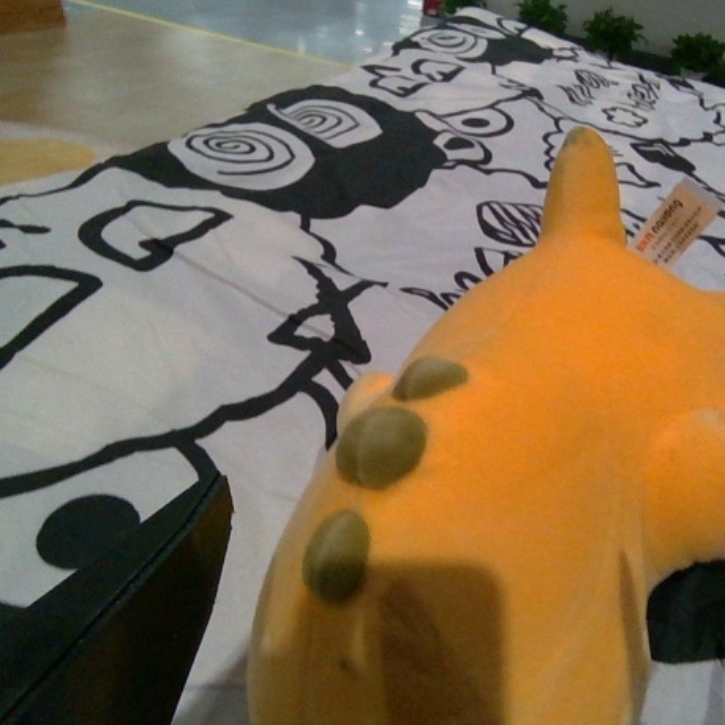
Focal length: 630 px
how much do we shift the wrist sideways to center the fingers on the paper tag at [678, 220]
Use centimeters. Round it.
Answer: 9cm right
left or right of the jaws: the toy at [567, 427]
Answer: right
How far must the jaws travel forward to reach the level of the paper tag at [678, 220], in centimeters? Round it.
Answer: about 18cm
Tool tip moves 3cm along its heading. Still short of the toy at [567, 427] afterwards? Yes or no?
Answer: yes
